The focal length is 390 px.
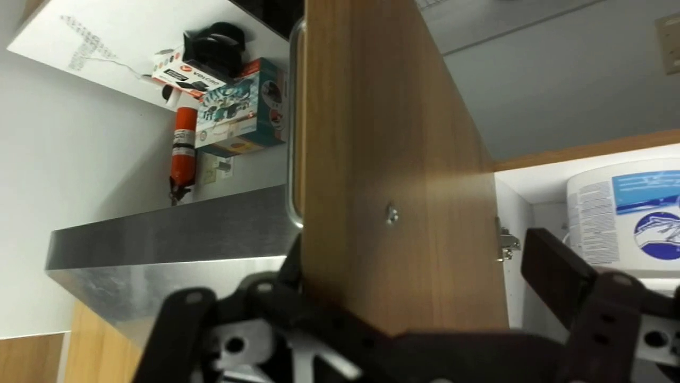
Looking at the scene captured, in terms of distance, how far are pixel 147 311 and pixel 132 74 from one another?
3.083 ft

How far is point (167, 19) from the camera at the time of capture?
1.042 m

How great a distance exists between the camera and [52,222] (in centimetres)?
126.1

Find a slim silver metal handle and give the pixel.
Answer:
(292, 132)

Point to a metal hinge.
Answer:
[507, 246]

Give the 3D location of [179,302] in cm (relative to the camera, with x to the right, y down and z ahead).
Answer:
(-4.4, 3.0, 10.5)

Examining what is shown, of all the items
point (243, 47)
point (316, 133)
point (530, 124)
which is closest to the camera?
point (316, 133)

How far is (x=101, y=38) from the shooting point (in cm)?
112.4

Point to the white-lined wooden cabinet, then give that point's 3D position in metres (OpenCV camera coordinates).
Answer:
(579, 152), at (0.309, -0.053, 0.508)

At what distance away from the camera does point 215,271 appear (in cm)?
47.8

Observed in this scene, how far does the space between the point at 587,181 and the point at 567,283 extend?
50.0 cm

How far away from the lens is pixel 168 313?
0.330 ft

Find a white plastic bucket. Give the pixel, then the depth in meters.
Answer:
(622,218), 0.500 meters

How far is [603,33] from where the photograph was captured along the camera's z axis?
0.813 meters

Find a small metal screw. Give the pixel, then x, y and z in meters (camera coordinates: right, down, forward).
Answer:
[392, 214], at (0.021, 0.009, 0.159)

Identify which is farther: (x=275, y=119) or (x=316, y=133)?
(x=275, y=119)

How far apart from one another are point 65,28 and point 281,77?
0.604 metres

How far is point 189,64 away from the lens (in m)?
1.145

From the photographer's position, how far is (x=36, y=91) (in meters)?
1.253

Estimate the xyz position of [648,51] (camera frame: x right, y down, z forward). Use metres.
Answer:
(0.601, -0.276, 0.764)

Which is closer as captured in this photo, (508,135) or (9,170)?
(508,135)

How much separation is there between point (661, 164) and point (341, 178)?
0.527 meters
